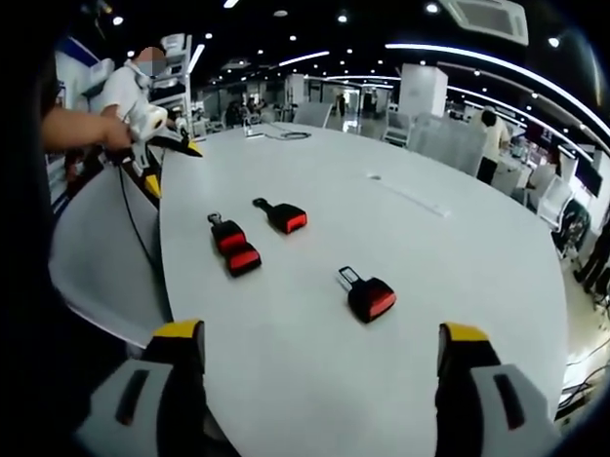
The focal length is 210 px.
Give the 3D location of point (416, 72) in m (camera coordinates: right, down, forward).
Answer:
(2.523, -3.673, 3.254)

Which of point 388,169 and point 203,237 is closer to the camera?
point 203,237

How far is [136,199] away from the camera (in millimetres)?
381

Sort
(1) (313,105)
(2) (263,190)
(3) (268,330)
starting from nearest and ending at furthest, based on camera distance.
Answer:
1. (3) (268,330)
2. (2) (263,190)
3. (1) (313,105)

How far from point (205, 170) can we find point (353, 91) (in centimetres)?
654.2

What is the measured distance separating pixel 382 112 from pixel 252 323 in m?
6.318

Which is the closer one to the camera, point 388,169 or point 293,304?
point 293,304

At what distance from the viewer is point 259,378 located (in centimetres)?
17.4

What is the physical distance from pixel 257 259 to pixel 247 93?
723.0 centimetres

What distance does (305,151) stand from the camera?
33.73 inches

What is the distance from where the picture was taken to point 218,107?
546.1 centimetres

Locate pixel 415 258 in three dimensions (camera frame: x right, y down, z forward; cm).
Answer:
(19.0, 5.1, 32.0)

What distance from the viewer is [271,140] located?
1.076m

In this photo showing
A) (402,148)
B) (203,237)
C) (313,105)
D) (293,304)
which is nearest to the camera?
(293,304)

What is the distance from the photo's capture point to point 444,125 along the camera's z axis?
0.817 m

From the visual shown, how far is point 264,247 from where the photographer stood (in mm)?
347

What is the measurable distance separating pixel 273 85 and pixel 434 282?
7478 mm

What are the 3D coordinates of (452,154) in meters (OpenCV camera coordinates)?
(0.736, -0.383, 0.802)

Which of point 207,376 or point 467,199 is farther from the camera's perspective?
point 467,199

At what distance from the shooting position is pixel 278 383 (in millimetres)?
171

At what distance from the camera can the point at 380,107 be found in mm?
5027

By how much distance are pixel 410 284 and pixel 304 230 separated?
21.0 centimetres

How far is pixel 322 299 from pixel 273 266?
0.308 ft
